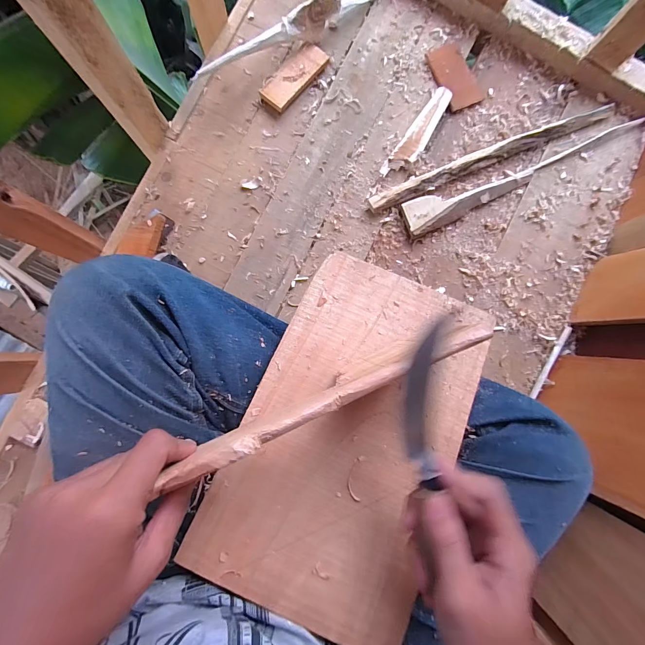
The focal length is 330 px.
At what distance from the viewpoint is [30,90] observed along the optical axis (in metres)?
0.579

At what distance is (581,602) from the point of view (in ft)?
1.089

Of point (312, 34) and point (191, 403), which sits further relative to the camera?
point (312, 34)

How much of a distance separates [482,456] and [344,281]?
22.2cm

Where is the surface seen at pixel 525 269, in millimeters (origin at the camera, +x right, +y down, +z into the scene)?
(324, -84, 527)

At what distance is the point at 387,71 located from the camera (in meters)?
0.539

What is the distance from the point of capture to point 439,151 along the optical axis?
1.774ft

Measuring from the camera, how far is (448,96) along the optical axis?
1.716 feet

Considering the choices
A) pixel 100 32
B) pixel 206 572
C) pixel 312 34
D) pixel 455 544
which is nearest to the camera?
pixel 455 544

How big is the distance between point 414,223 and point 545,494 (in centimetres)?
38.0

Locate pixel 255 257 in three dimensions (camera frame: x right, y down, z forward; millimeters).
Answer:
(-105, -102, 515)

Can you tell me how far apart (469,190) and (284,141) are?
0.304m

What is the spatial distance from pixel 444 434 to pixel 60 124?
992 mm

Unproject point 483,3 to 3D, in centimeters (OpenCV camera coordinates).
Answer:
(25.2, -49.8, 51.6)

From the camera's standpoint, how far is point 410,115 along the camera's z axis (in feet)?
1.757

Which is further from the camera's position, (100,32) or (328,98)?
(328,98)

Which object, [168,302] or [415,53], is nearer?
[168,302]

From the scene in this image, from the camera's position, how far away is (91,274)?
0.272 m

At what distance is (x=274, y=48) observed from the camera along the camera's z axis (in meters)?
0.517

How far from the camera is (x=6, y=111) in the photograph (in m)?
0.570

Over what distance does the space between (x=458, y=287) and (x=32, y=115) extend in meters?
0.826

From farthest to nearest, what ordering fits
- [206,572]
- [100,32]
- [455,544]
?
[100,32], [206,572], [455,544]

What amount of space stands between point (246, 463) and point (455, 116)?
60.1cm
